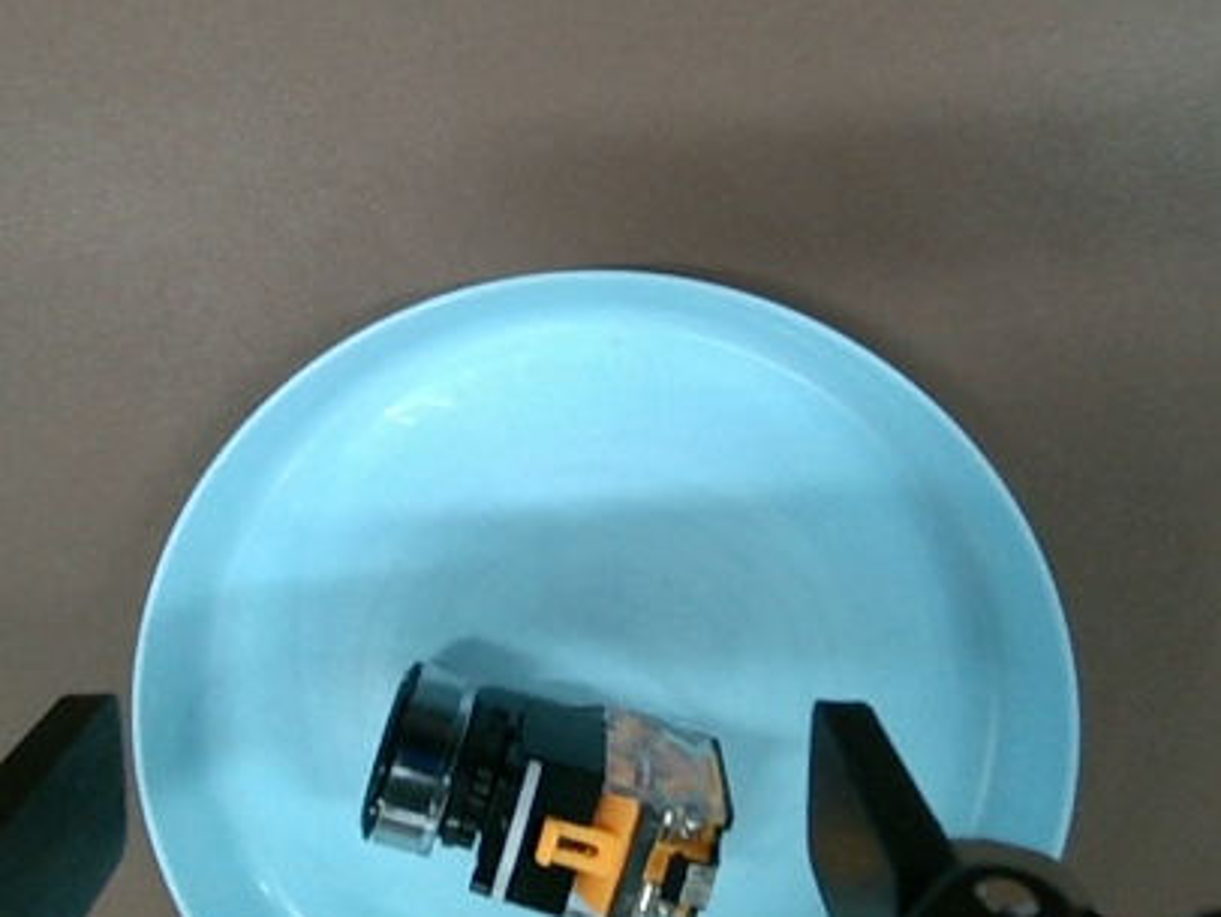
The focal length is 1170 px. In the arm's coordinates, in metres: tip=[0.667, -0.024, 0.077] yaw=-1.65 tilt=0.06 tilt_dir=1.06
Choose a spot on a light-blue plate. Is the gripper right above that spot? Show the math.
Light-blue plate: at (645, 491)
Where the gripper would land: (509, 598)
Gap right in the image ≈ 0.028 m
Gap up in the image ≈ 0.022 m
Image right, in the arm's axes = (cos(yaw), sin(yaw)) = (cos(-1.65), sin(-1.65)) = (-0.079, -0.997)
Image up, in the arm's axes = (-sin(yaw), cos(yaw)) = (0.997, -0.079)
Move = gap right * image right + gap up * image up = 0.028 * (-0.079, -0.997) + 0.022 * (0.997, -0.079) = (0.020, -0.030) m
Target = tip + move = (0.667, -0.024) + (0.020, -0.030) = (0.687, -0.054) m
Length of the move = sqrt(0.020^2 + (-0.030)^2) = 0.036 m
Lined up (within 0.02 m)? 0.036 >= 0.02, so no
